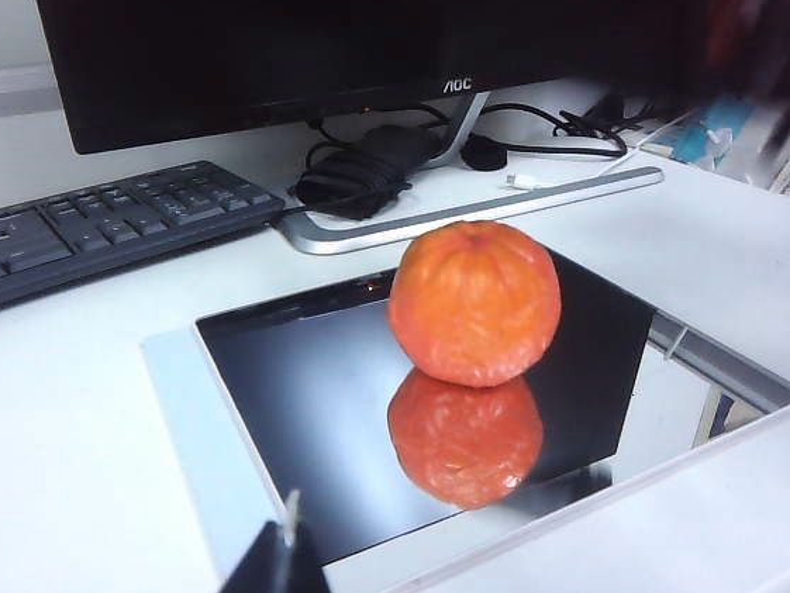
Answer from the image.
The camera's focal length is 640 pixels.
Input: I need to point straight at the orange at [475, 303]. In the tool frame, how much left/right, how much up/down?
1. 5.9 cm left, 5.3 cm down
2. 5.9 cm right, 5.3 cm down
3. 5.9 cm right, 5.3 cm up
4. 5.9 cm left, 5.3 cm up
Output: 2
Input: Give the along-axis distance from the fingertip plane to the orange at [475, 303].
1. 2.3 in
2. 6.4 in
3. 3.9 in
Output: 2
